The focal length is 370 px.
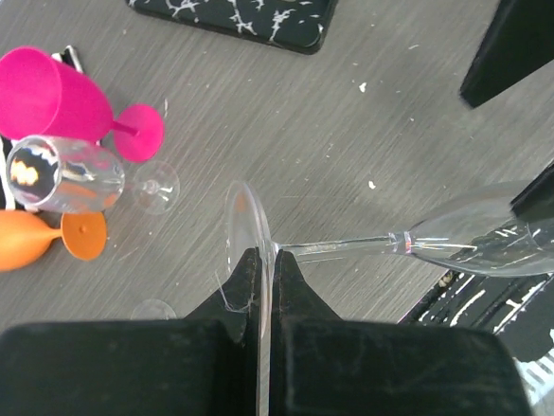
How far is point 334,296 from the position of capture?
40.6cm

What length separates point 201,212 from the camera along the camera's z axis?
0.449 metres

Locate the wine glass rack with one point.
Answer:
(223, 13)

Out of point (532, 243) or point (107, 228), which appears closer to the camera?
point (532, 243)

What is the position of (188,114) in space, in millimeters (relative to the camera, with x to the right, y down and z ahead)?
(-109, -115, 457)

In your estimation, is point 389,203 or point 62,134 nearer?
point 62,134

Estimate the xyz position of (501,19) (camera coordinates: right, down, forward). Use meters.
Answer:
(0.085, -0.072, 0.142)

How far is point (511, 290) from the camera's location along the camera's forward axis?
0.361 meters

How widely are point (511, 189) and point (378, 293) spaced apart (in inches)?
8.87

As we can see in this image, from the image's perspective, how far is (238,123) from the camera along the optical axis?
44.0 centimetres

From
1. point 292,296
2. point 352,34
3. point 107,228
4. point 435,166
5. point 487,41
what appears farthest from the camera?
point 107,228

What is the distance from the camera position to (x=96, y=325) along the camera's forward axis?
1.32 inches

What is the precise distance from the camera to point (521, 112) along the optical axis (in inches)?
14.34

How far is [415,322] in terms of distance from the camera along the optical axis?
15.11 inches

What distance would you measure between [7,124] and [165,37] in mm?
223

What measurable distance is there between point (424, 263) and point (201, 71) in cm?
34.0

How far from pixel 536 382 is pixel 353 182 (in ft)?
0.852

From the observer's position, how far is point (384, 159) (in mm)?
396
